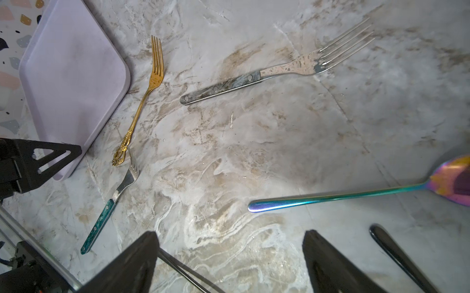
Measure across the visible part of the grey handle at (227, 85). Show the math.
Actual span ~ 11.1 cm
Edge pixels: (180, 100), (260, 75)
Span in pixels = sqrt((260 - 180)**2 + (100 - 75)**2) = 84 px
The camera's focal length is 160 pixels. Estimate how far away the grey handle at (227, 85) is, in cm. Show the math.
Depth = focal length * actual span / span in pixels = 160 * 11.1 / 84 = 21.1 cm
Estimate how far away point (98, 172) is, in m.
0.294
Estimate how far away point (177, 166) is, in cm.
22.8
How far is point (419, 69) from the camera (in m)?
0.143
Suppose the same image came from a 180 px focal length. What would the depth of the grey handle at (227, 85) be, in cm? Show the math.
Depth = focal length * actual span / span in pixels = 180 * 11.1 / 84 = 23.8 cm
